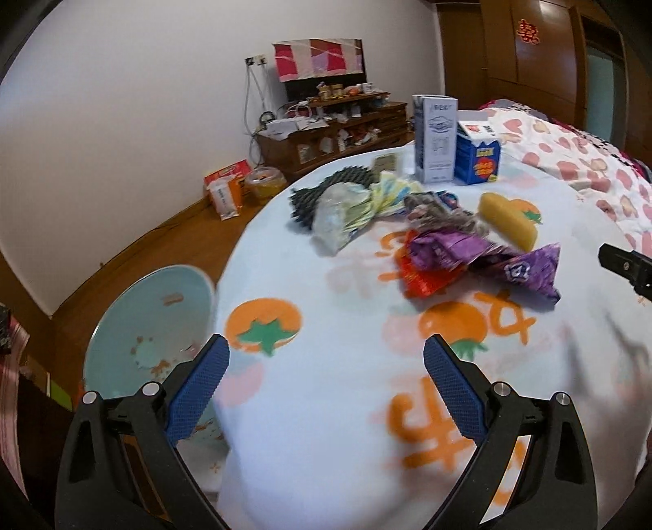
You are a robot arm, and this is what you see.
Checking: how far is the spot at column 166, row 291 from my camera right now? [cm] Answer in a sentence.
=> The spot at column 166, row 291 lies at roughly 31 centimetres from the camera.
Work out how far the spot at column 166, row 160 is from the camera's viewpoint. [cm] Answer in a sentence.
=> The estimated depth of the spot at column 166, row 160 from the camera is 146 centimetres.
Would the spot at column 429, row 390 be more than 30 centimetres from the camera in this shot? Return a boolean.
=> False
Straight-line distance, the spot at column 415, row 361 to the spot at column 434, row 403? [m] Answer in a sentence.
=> The real-world distance between the spot at column 415, row 361 and the spot at column 434, row 403 is approximately 0.03 metres.
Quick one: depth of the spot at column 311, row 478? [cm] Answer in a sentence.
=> From where the picture was taken, the spot at column 311, row 478 is about 11 centimetres away.
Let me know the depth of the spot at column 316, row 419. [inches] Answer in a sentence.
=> From where the picture was taken, the spot at column 316, row 419 is about 5 inches away.
